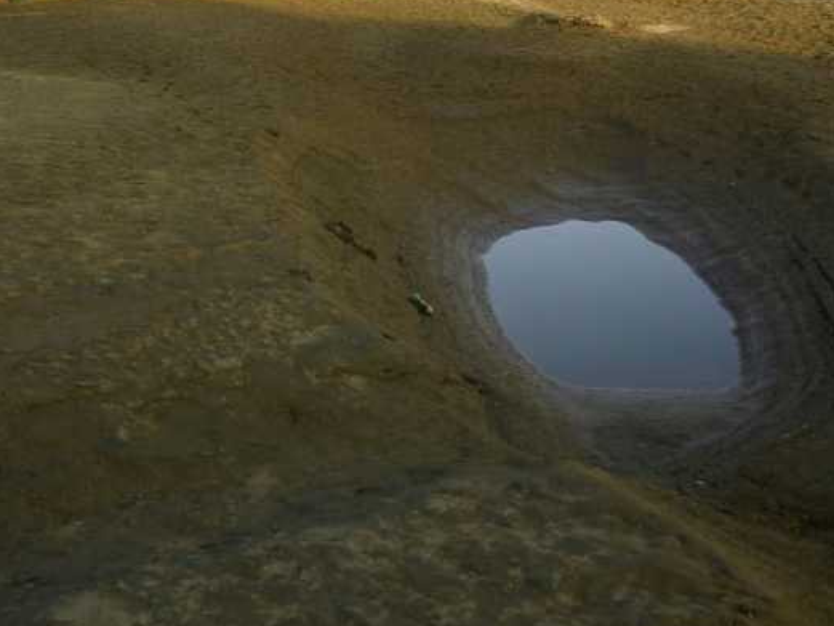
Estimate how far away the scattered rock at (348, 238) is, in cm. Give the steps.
Edges: (328, 221), (376, 261)
Actual span ≈ 42.2 cm
Apparent span = sqrt((376 - 328)^2 + (261 - 221)^2) = 62 px
Focal length ≈ 1020 px
Distance = focal length * actual span / apparent span = 1020 * 42.2 / 62 = 694.3 cm
